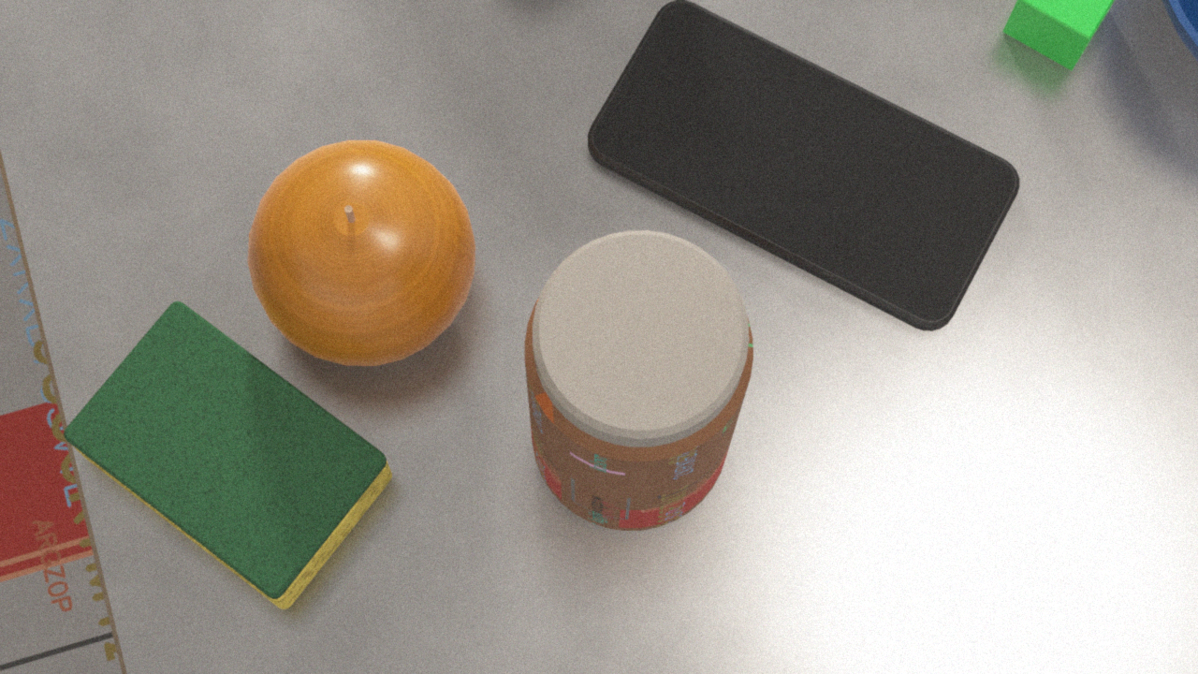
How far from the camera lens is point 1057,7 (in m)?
0.763

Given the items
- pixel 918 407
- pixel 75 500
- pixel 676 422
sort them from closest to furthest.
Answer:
pixel 676 422, pixel 918 407, pixel 75 500

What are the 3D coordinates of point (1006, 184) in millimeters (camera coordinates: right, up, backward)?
(148, 55, -767)

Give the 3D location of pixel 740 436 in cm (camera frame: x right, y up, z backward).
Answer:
(5.0, -3.5, -74.8)

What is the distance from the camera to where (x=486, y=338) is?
2.485 feet

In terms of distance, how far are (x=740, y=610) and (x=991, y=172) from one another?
18.4 centimetres

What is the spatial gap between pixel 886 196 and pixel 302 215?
0.214 metres

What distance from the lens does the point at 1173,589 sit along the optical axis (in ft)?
2.411

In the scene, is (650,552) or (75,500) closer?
(650,552)

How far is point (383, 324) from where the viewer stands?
700mm

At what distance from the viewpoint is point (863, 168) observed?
0.768 meters

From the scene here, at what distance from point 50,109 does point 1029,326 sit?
367mm

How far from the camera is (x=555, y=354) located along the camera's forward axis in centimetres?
61.5

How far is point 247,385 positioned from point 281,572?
66 millimetres

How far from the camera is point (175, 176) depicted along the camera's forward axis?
773 mm

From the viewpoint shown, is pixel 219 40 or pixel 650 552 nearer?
pixel 650 552

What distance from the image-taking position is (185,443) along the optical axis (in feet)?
2.349
